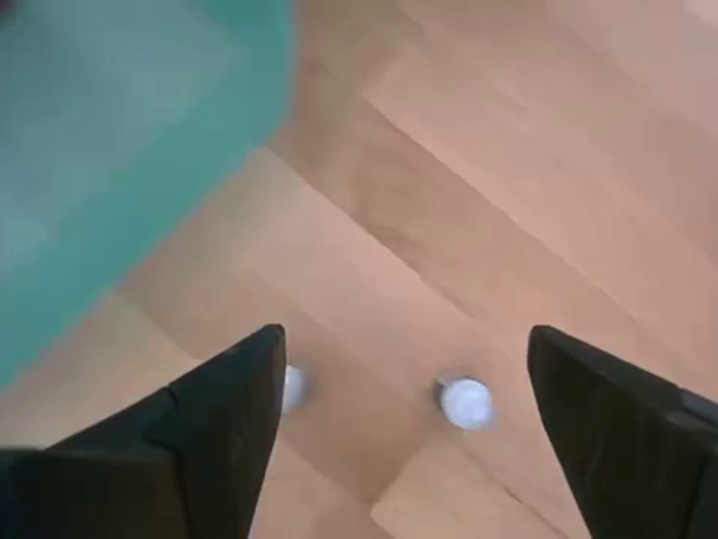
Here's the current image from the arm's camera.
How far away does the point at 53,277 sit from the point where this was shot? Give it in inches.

9 inches.

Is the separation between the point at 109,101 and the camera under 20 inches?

Yep.

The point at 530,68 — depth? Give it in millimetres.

237 millimetres.

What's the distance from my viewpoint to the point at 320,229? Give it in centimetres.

22 centimetres.

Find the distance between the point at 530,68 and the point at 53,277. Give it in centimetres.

24 centimetres.

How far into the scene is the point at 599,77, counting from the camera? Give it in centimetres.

24 centimetres.

